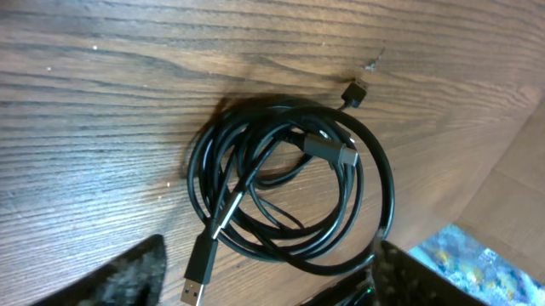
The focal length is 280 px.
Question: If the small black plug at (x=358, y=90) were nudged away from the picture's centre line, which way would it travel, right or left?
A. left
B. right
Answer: B

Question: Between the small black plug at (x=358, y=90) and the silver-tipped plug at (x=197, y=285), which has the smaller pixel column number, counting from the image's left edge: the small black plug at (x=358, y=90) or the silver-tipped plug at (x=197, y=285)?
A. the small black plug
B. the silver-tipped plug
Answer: B

